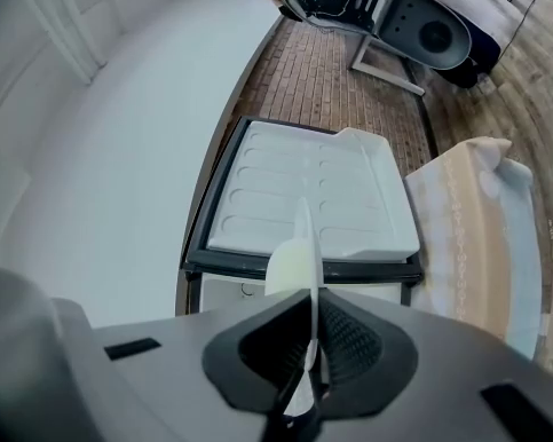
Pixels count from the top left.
From where this photo was taken, how far away is pixel (325,68)?
=> Roughly 99.5 cm.
From where this photo was taken, how far away is pixel (396,65)?
=> Roughly 106.9 cm.
From where this photo was taken, how far away is pixel (156,268)?
=> Roughly 60.1 cm.
From where this photo was taken, how far away is pixel (220,86)?
=> Roughly 75.9 cm.
From where this photo was taken, how far away is pixel (381,52)?
=> Roughly 109.8 cm.
From where this photo was taken, how far away is pixel (251,249)?
=> Roughly 28.7 cm.
Camera-to-pixel (188,270) range?
=> Roughly 28.1 cm.
